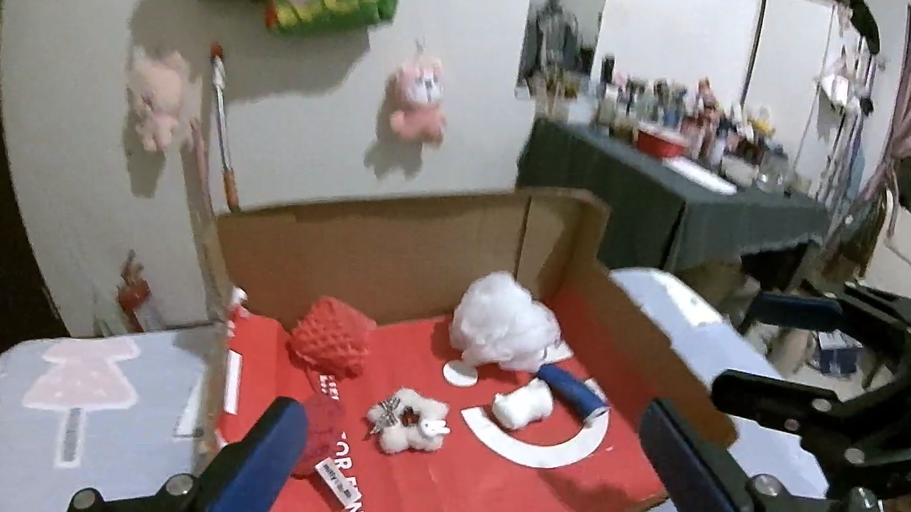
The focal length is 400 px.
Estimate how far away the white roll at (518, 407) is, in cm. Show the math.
Actual size ~ 5.0 cm
Edge pixels: (495, 418), (551, 393)
Apparent size = sqrt((551 - 495)**2 + (418 - 393)**2) = 61 px
Depth = focal length * actual size / apparent size = 400 * 5.0 / 61 = 32.8 cm
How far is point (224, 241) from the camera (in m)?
0.284
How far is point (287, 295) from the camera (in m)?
0.335
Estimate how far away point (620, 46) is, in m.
1.208
